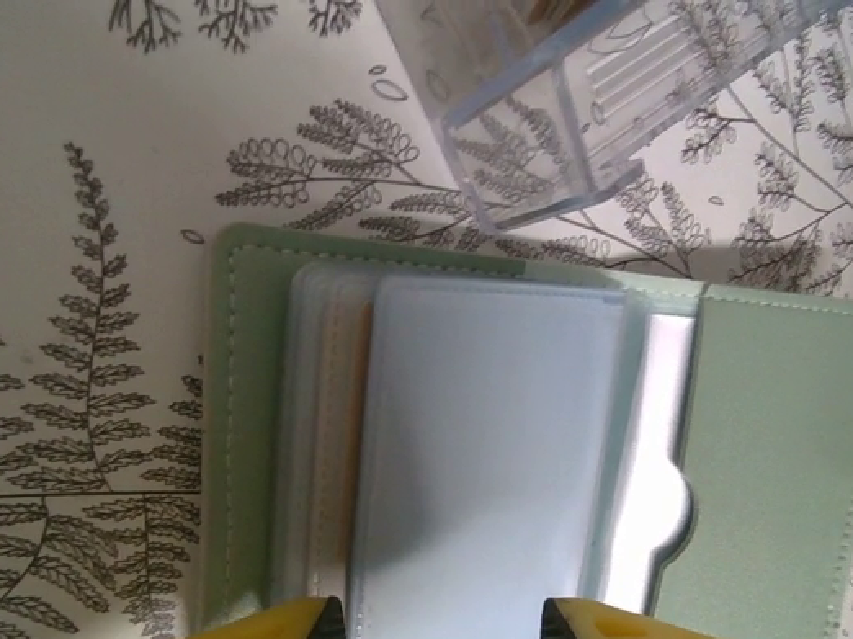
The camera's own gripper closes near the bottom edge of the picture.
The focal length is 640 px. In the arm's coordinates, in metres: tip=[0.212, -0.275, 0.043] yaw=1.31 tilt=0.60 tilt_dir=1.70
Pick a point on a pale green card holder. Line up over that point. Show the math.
Pale green card holder: pixel (791, 371)
Where the gripper would land: (398, 584)
Error right in the picture ≈ 0.109 m
Error up in the picture ≈ 0.023 m
Picture right, in the arm's axes = (cos(yaw), sin(yaw)) = (cos(1.31), sin(1.31)) = (0.258, 0.966)
Picture up, in the arm's axes = (-sin(yaw), cos(yaw)) = (-0.966, 0.258)
Move = error right × picture right + error up × picture up = 0.109 × (0.258, 0.966) + 0.023 × (-0.966, 0.258) = (0.006, 0.111) m
Goal = tip + move = (0.212, -0.275) + (0.006, 0.111) = (0.218, -0.164) m
Distance to move = √(0.006² + 0.111²) = 0.111 m
Lined up before the move (within 0.02 m)? 0.111 ≥ 0.02, so no
